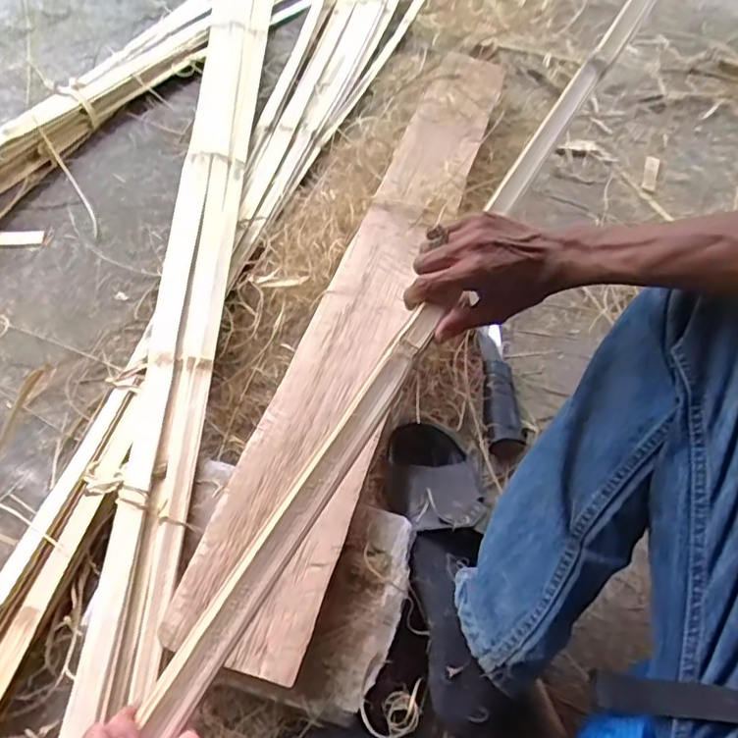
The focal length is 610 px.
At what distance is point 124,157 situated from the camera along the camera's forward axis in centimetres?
105.6

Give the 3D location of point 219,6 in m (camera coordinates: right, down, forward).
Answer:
(-0.301, -0.730, 1.219)

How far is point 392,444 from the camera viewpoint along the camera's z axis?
0.736 metres

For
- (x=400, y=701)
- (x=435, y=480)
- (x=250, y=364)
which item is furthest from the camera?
(x=250, y=364)

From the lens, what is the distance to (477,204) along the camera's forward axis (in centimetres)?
88.6

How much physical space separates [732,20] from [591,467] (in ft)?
4.184

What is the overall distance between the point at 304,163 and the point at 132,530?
693 millimetres

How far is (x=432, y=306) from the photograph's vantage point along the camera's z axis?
503 mm

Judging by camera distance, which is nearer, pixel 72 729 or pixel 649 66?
pixel 72 729

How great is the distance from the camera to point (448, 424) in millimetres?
785

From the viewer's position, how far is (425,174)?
88.8 centimetres

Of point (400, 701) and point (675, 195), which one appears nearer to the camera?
point (400, 701)

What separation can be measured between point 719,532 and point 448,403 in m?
0.383

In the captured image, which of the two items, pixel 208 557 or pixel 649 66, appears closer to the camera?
pixel 208 557

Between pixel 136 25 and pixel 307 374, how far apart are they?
1.028 meters

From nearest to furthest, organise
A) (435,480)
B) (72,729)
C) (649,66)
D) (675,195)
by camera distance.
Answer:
1. (72,729)
2. (435,480)
3. (675,195)
4. (649,66)

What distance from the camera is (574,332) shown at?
873 millimetres

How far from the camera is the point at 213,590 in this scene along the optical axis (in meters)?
0.531

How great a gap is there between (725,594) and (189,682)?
377 mm

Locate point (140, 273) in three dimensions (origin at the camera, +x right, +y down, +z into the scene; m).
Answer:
(-0.344, -0.144, 0.914)

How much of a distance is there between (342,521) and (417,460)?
0.581 feet

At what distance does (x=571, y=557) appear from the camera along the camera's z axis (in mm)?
514

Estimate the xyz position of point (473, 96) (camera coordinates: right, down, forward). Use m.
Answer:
(0.178, -0.463, 1.030)
